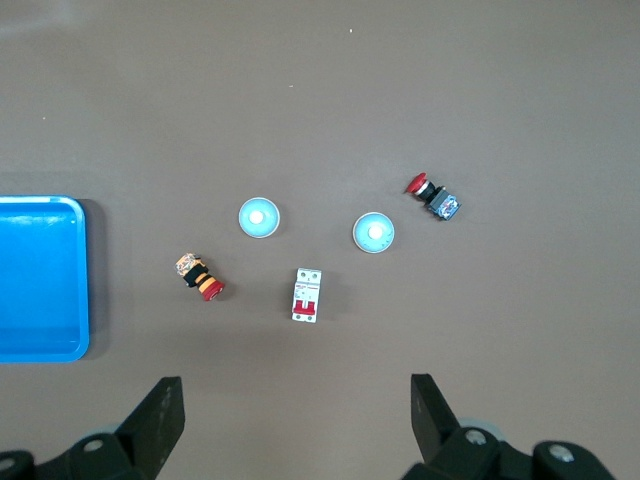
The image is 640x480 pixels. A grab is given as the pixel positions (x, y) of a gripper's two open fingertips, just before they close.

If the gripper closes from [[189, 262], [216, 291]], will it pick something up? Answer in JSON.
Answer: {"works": false, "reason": "too_narrow"}

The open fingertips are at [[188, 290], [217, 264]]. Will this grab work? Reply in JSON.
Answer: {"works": true}

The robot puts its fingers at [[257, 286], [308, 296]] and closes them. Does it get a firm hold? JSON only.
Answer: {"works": false, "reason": "finger_hits_object"}

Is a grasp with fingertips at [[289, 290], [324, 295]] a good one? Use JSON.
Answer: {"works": true}

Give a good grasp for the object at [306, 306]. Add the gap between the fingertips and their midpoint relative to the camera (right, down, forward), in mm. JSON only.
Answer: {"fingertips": [[288, 292], [325, 296]], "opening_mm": 56, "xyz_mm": [-23, 80, 585]}

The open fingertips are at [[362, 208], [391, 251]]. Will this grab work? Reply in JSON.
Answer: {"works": true}

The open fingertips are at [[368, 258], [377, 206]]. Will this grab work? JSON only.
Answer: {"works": true}

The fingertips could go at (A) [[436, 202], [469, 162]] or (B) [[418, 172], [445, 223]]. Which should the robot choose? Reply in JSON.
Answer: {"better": "B", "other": "finger_hits_object"}

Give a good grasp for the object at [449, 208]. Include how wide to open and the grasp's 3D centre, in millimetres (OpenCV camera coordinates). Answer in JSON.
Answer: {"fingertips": [[419, 211], [444, 183]], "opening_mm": 57, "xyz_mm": [172, -69, 605]}

